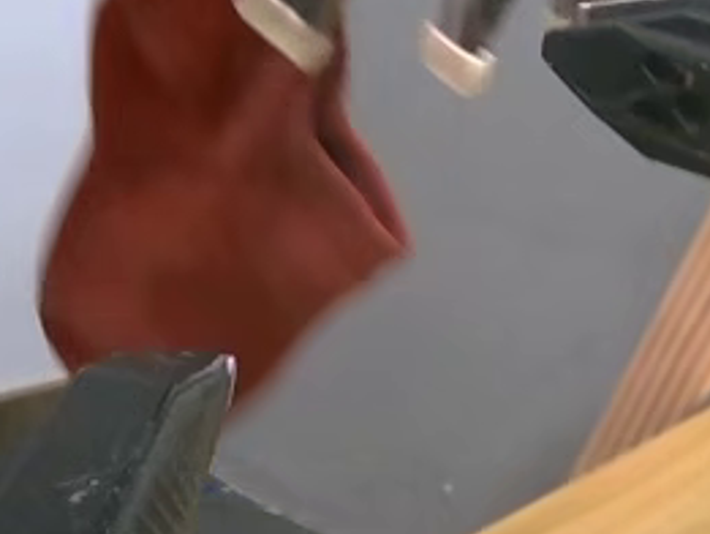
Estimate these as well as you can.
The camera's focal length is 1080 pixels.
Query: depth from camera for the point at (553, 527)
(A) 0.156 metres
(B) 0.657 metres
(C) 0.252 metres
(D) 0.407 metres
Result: D
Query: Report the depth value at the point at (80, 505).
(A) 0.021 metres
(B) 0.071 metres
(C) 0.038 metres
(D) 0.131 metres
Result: B
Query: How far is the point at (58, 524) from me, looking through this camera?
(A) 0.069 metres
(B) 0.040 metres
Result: A
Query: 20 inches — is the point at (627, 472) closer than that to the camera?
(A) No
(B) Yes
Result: B
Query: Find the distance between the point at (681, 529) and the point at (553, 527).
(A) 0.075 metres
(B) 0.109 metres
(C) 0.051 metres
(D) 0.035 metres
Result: C
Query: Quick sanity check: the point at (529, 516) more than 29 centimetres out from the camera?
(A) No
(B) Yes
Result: B
